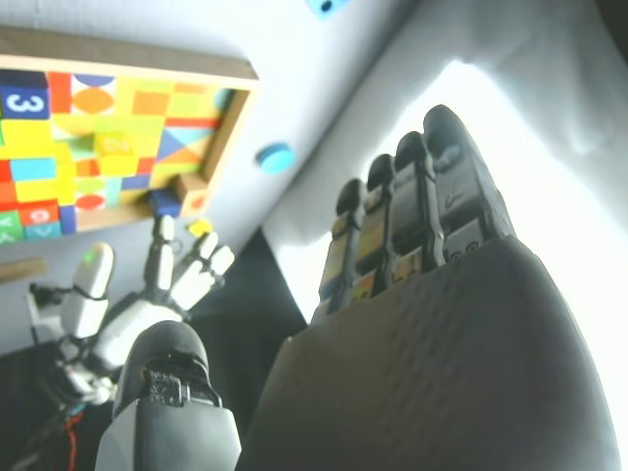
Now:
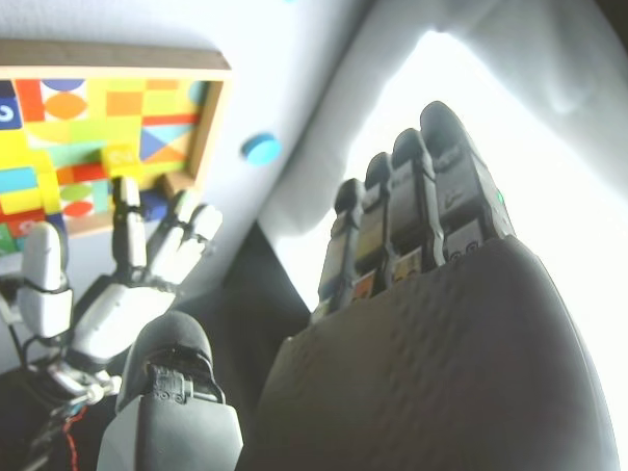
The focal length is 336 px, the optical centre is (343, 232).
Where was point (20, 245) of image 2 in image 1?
[28, 234]
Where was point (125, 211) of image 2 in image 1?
moved
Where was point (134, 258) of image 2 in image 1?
moved
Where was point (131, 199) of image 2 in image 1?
moved
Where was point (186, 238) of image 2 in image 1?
moved
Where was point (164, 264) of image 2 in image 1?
moved
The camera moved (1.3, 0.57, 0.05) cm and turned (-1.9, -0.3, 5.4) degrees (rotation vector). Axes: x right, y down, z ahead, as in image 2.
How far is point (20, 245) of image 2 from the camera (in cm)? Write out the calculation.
Match in image 1: (28, 234)
Lens distortion: small
Without the rotation = (28, 234) rotated by (1.9, 0.3, -5.4) degrees = (33, 252)
Disparity in x = 33 − 20 = 13 px
Pixels from centre = 33 − 343 = -310 px
Depth = (focal length × move right − pixels from centre × move ahead) / disparity = (336 × 1.3 − (-310) × 0.05) / 13 = (436.8 − (-15.5)) / 13 = 452.3 / 13 = 34.8 cm
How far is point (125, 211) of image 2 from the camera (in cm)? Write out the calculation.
Match in image 1: it moved, so can't triangulate
Depth by eye ≈ 28.6 cm
